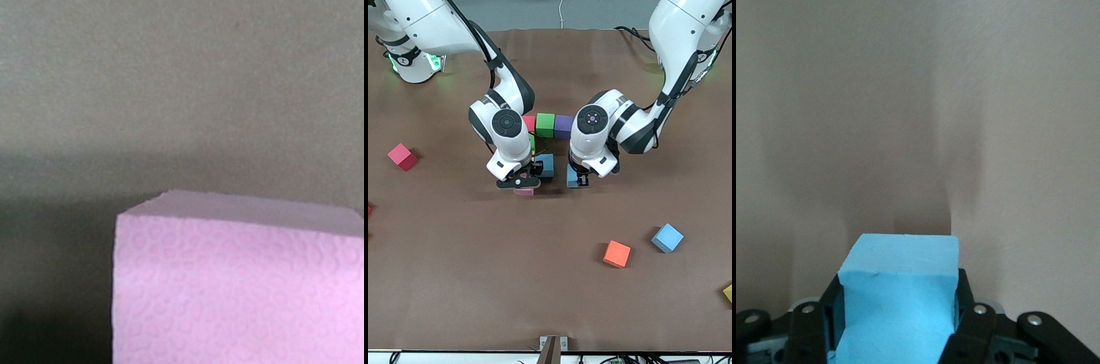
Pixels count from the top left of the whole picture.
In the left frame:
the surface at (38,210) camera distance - 194 millimeters
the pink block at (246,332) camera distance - 115 millimeters
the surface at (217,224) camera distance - 115 millimeters
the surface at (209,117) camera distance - 179 millimeters
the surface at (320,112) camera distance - 172 millimeters
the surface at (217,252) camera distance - 115 millimeters
